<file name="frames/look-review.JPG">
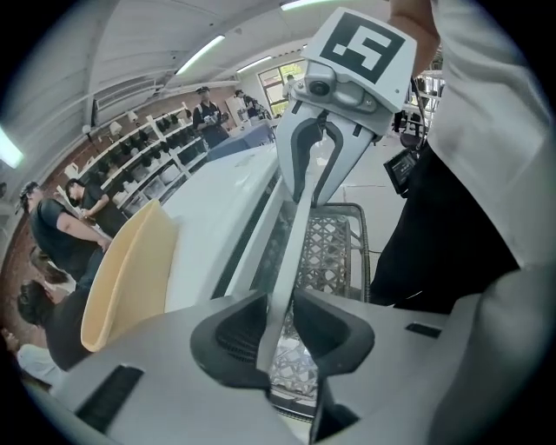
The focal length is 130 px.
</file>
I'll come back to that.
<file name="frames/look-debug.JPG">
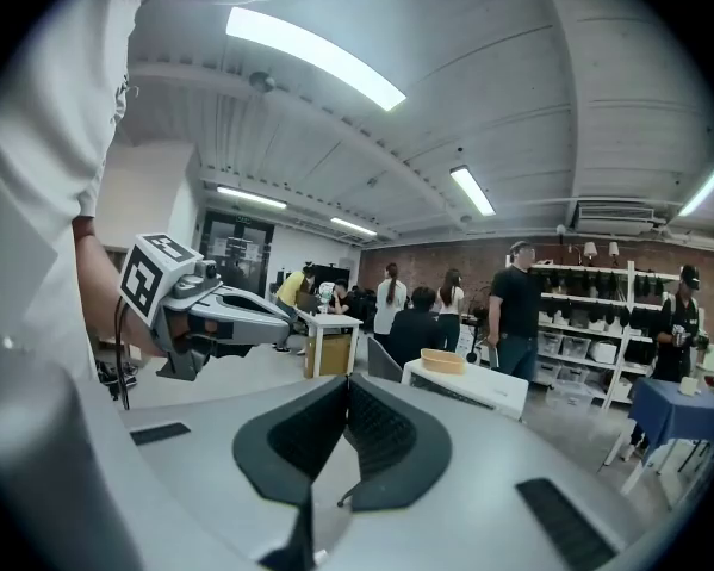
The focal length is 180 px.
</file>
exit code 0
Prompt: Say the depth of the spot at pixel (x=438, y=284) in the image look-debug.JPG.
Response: 416.9 cm.

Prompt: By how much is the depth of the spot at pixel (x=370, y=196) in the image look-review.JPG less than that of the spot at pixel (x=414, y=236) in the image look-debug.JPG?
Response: 358.8 cm.

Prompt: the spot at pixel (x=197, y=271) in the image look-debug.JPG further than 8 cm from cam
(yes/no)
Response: Yes.

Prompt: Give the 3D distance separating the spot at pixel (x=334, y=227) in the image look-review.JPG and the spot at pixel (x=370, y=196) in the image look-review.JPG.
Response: 120.0 cm.

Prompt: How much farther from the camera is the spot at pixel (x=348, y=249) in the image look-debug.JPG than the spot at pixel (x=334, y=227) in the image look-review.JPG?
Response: 574.6 cm.

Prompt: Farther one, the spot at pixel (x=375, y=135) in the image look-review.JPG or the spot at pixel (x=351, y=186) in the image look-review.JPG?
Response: The spot at pixel (x=351, y=186) in the image look-review.JPG.

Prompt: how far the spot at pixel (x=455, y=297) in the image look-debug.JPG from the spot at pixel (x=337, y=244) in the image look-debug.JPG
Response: 441.2 cm.

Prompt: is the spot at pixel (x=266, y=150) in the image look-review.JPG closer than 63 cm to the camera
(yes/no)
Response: Yes.

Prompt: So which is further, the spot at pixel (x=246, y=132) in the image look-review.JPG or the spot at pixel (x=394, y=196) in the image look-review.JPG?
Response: The spot at pixel (x=246, y=132) in the image look-review.JPG.

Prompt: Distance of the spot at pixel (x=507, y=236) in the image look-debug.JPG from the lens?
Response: 290.8 cm.

